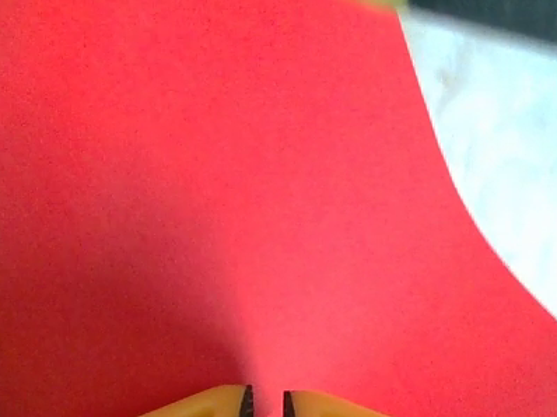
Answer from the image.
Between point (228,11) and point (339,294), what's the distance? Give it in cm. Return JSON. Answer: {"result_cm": 5.6}
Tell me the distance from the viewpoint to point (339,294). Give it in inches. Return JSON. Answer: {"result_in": 4.2}
